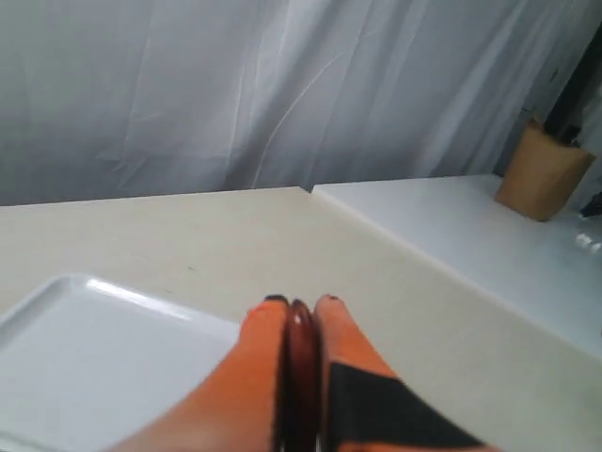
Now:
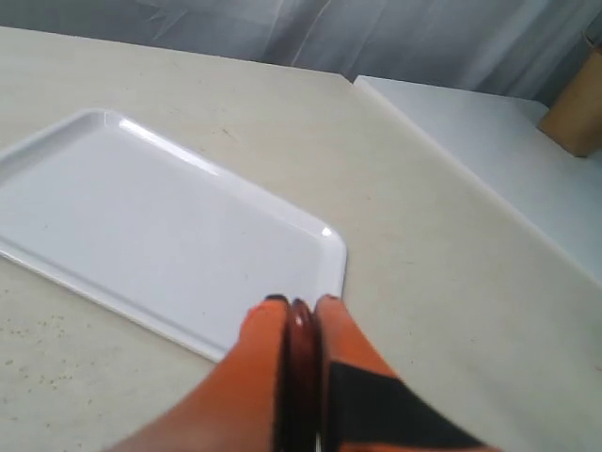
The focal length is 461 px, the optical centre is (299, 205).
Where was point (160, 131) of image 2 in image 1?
[125, 282]
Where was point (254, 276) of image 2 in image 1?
hidden
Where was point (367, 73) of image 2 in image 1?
[323, 181]
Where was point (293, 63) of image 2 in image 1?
[253, 185]
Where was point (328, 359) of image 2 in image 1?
on the gripper
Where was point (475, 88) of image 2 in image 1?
[430, 173]
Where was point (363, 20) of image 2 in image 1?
[311, 136]
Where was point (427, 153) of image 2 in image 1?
[390, 248]
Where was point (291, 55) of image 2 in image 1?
[250, 178]
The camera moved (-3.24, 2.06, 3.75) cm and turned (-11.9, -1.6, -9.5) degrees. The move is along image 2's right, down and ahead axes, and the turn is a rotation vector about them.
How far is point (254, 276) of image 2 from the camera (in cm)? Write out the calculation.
Match in image 1: hidden, so can't triangulate
Depth by eye ≈ 34.9 cm
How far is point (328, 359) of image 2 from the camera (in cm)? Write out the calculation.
Match in image 1: it moves with the camera, so can't triangulate
Depth by eye ≈ 8.4 cm
